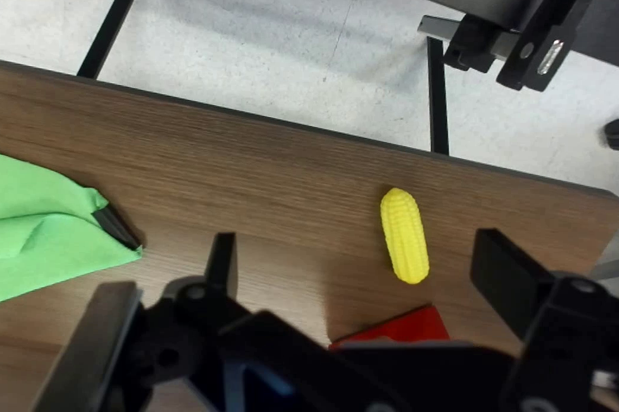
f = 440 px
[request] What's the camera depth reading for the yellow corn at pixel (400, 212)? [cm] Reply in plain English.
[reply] The distance from the camera to the yellow corn at pixel (400, 212) is 36.3 cm.
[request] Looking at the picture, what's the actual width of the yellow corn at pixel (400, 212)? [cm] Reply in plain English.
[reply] From the image, the width of the yellow corn at pixel (400, 212) is estimated at 3.2 cm.
